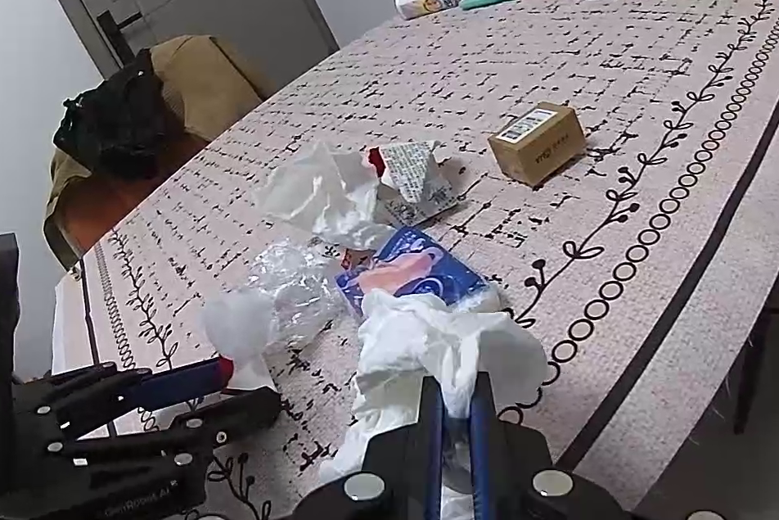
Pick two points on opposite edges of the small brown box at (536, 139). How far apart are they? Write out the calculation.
Real size: about 3.7 cm
Edge pixels: (521, 116), (557, 169)
Size in the image = sqrt((557 - 521)^2 + (169 - 116)^2) = 64 px
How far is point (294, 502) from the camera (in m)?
0.18
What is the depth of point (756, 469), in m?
0.71
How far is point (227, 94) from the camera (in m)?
0.82
